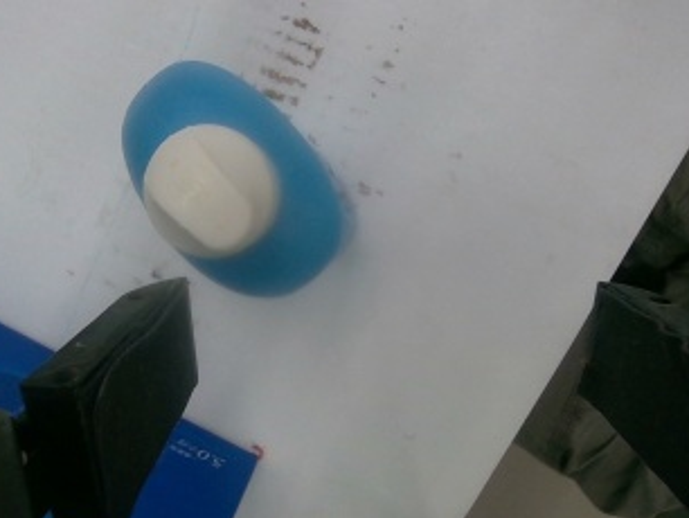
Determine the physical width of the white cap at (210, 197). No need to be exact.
3 cm
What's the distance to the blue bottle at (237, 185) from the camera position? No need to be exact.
11 cm
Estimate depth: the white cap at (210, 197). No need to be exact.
11 cm
